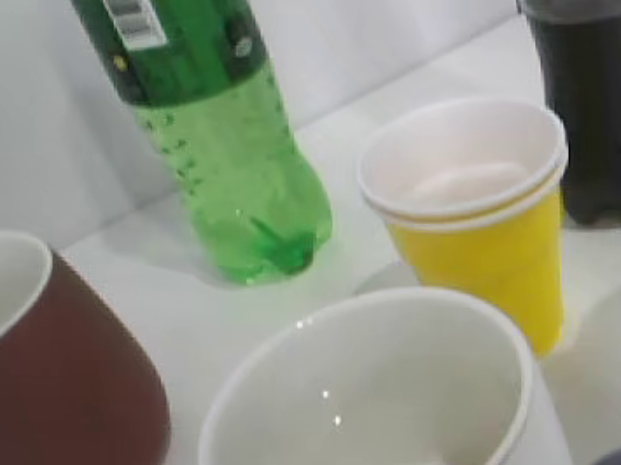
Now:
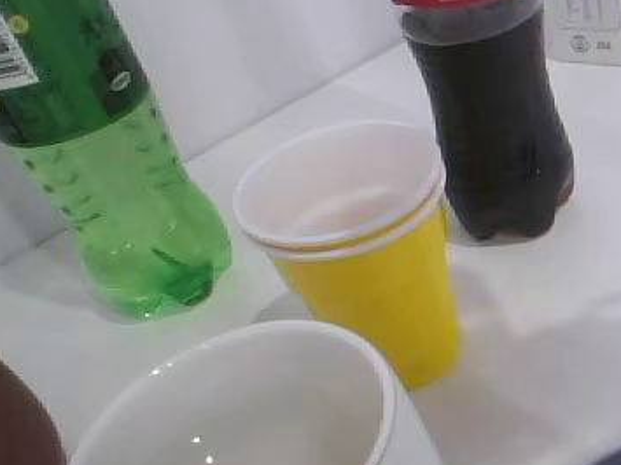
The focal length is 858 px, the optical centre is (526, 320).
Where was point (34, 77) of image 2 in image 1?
[163, 38]
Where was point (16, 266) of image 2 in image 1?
[120, 228]
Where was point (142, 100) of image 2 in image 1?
[261, 68]
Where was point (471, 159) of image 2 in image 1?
[581, 141]
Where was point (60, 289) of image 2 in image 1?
[163, 252]
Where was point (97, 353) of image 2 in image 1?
[199, 317]
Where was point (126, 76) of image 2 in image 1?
[248, 42]
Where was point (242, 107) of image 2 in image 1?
[340, 83]
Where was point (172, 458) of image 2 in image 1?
[299, 418]
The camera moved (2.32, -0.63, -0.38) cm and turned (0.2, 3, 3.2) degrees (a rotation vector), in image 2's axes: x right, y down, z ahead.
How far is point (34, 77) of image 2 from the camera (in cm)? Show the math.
In image 1: (163, 38)
Lens distortion: small
With the camera's turn undone = (163, 38) rotated by (-0.2, -3, -3.2) degrees = (94, 57)
Disparity in x = 94 - 34 = 60 px
Pixels from centre = 94 - 526 = -432 px
Depth = (focal length × move right - pixels from centre × move ahead) / disparity = (858 × 2.32 - (-432) × (-0.38)) / 60 = (1990.56 - 164.16) / 60 = 1826.4 / 60 = 30.4 cm
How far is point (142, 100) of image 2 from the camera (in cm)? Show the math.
In image 1: (261, 68)
Lens distortion: small
With the camera's turn undone = (261, 68) rotated by (-0.2, -3, -3.2) degrees = (197, 83)
Disparity in x = 197 - 142 = 55 px
Pixels from centre = 197 - 526 = -329 px
Depth = (focal length × move right - pixels from centre × move ahead) / disparity = (858 × 2.32 - (-329) × (-0.38)) / 55 = (1990.56 - 125.02) / 55 = 1865.54 / 55 = 33.9 cm
